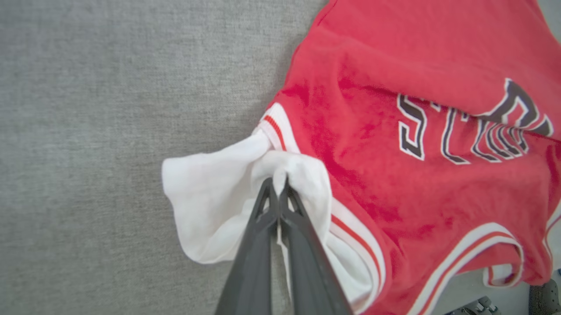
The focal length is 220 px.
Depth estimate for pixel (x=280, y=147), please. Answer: 11.9 cm
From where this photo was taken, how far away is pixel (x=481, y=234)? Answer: 16.7 cm
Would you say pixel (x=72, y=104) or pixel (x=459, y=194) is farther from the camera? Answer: pixel (x=459, y=194)
